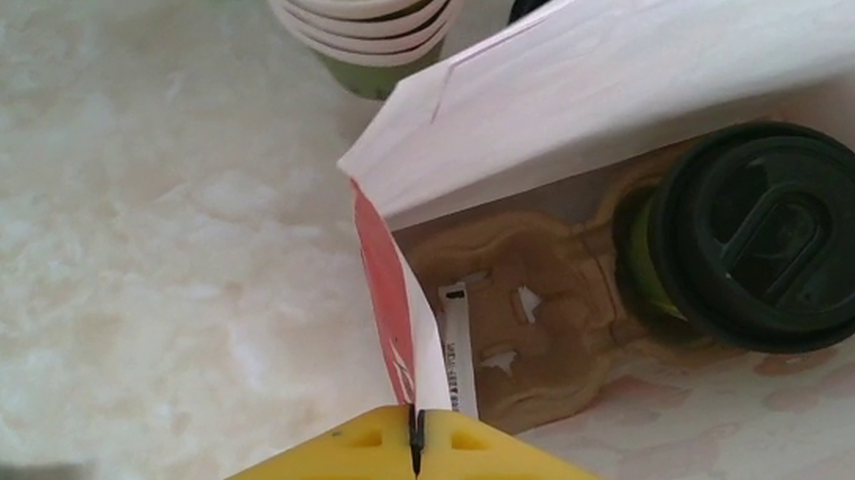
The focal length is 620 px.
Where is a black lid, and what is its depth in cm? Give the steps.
Position in the image: (774, 226)
Opposite edges: (763, 350), (786, 124)
Apparent size = √((786 - 763)² + (350 - 124)²) = 227 px
Actual size ≈ 8.4 cm
Distance from the camera = focal length × actual size / apparent size = 620 × 8.4 / 227 = 22.9 cm
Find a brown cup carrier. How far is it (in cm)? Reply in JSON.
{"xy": [568, 349], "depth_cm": 30.4}
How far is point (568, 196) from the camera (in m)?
0.322
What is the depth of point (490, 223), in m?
0.306
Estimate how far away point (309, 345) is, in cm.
34.5
